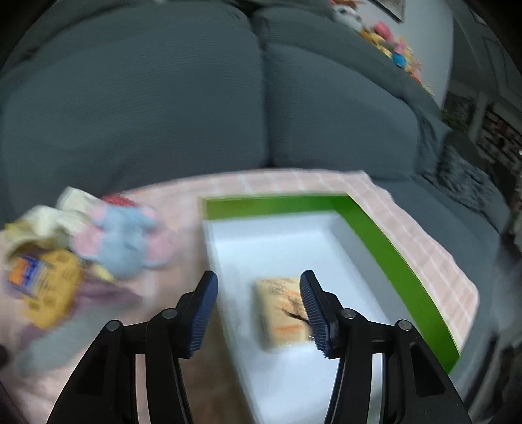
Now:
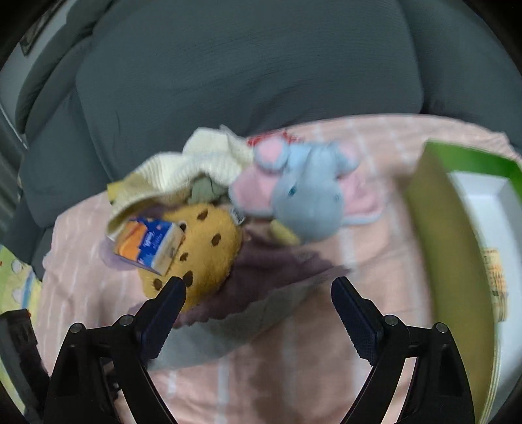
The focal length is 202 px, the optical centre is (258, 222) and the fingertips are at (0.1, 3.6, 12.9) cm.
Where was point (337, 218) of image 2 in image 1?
[137, 263]
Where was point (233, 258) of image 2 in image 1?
[76, 289]
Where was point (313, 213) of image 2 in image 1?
[118, 259]
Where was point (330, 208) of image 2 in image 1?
[130, 256]
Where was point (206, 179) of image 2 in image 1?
[62, 232]
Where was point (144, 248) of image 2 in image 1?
[26, 277]
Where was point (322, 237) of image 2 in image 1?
[128, 277]
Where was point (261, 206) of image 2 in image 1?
[91, 254]
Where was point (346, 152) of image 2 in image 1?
[151, 213]
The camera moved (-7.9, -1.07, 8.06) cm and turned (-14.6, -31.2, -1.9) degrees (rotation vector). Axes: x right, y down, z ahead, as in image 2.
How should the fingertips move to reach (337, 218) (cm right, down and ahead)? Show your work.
In image 1: (137, 263)
Lens distortion: too large to triangulate
Estimated depth: about 14.8 cm
Right of the camera: about 6.1 cm
Down from the camera: about -0.3 cm
From the fingertips = (right, down, depth) - fingertips = (6.1, -0.3, 14.8) - (0.1, 3.6, 12.9) = (6.0, -3.9, 1.9) cm
Between the fingers? no
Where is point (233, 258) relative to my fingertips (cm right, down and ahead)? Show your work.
In image 1: (76, 289)
Lens distortion: too large to triangulate
Estimated depth: about 16.9 cm
Right of the camera = (x - centre x) * depth / focal length = (233 - 258) * 16.9 / 202 = -2.1 cm
Down from the camera = (y - centre y) * depth / focal length = (258 - 222) * 16.9 / 202 = 3.0 cm
From the fingertips = (right, down, depth) - fingertips = (-2.1, 3.0, 16.9) - (0.1, 3.6, 12.9) = (-2.2, -0.6, 4.0) cm
Between the fingers? no
